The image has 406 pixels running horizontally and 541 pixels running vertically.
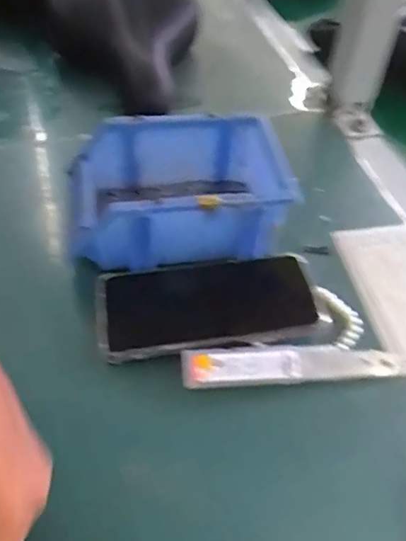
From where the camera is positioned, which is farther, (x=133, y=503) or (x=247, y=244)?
(x=247, y=244)

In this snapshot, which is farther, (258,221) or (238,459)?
(258,221)

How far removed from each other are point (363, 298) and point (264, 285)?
0.264 feet

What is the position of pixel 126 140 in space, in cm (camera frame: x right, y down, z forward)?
(-6.7, -11.4, 47.2)

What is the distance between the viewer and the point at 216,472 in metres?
0.368

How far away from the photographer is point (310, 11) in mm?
975

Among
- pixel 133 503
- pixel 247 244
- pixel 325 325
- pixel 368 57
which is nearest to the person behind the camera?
pixel 133 503

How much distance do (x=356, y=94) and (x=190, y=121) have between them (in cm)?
23.8

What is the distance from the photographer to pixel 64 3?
2.507 feet

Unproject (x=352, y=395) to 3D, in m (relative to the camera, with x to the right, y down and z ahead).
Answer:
(0.107, 0.089, 0.391)

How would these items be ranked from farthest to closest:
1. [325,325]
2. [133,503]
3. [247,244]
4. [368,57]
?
1. [368,57]
2. [247,244]
3. [325,325]
4. [133,503]

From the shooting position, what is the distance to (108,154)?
48.2 cm

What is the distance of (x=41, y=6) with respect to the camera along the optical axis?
2.475 feet

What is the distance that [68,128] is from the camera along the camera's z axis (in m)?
0.604

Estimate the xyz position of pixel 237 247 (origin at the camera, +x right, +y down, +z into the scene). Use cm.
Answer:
(2.9, -1.9, 45.1)

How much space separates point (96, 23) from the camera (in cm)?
83.8

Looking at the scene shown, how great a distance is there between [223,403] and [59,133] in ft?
1.204

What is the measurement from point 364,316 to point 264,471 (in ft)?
0.476

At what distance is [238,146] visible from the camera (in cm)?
49.9

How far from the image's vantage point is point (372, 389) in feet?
1.293

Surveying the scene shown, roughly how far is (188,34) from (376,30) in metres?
0.250

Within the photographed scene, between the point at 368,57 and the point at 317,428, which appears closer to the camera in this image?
the point at 317,428

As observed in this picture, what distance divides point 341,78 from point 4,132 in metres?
0.376
